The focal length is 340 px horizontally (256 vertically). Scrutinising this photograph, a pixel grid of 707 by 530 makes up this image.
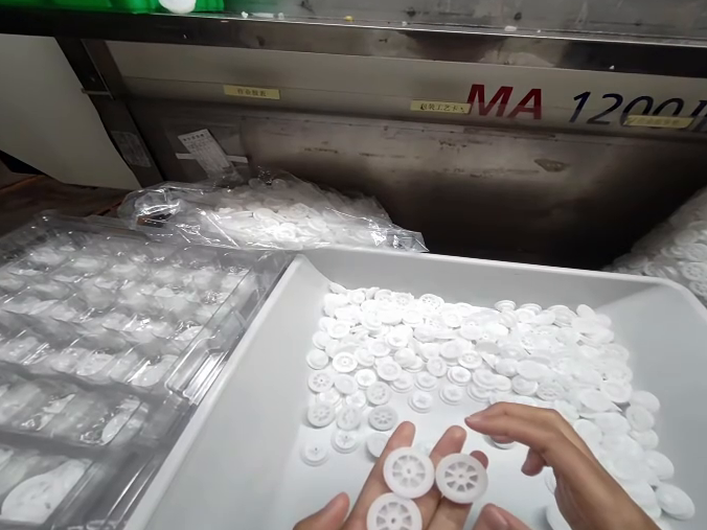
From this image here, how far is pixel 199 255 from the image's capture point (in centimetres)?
40.9

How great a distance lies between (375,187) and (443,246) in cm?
20.4

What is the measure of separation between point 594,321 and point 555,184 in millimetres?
262

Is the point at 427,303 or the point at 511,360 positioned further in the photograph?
the point at 427,303

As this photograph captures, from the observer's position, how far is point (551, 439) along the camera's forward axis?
167 mm

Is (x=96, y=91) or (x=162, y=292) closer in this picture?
(x=162, y=292)

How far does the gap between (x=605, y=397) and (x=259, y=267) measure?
0.41 m

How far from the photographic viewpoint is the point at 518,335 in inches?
16.52

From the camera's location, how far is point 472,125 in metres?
0.42

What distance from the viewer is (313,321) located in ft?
1.40

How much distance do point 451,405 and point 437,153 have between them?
1.378 feet

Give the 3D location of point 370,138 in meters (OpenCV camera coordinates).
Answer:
(0.024, -0.238, 0.458)

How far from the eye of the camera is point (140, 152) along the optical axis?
53.0cm

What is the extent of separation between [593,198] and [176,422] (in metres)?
0.63

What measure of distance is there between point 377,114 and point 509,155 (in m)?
0.20

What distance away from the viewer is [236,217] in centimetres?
43.6

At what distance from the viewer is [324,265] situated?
0.46 metres

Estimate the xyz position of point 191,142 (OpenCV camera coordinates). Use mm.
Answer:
(-243, -246, 501)

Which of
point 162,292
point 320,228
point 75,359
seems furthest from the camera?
point 320,228

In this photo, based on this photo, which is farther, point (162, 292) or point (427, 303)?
point (427, 303)

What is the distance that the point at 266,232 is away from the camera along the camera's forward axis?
1.364 feet

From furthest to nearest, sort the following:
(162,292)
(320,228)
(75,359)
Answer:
(320,228), (162,292), (75,359)

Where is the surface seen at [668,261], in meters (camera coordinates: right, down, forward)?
(0.403, -0.006, 0.407)
